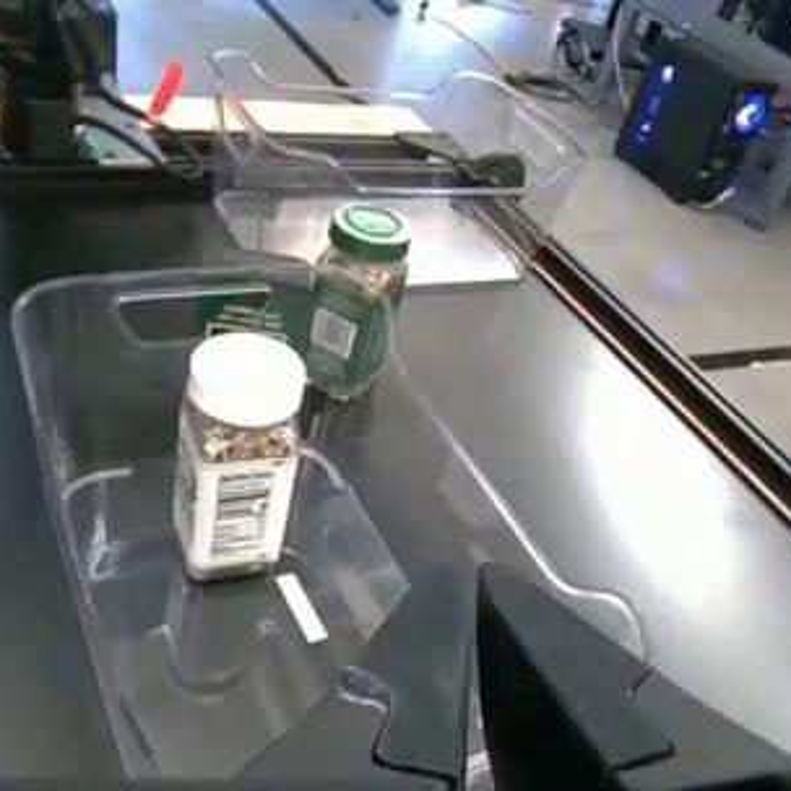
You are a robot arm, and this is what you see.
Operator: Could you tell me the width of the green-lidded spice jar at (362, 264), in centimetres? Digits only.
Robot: 4.7
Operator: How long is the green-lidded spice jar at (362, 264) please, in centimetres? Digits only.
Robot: 11.2
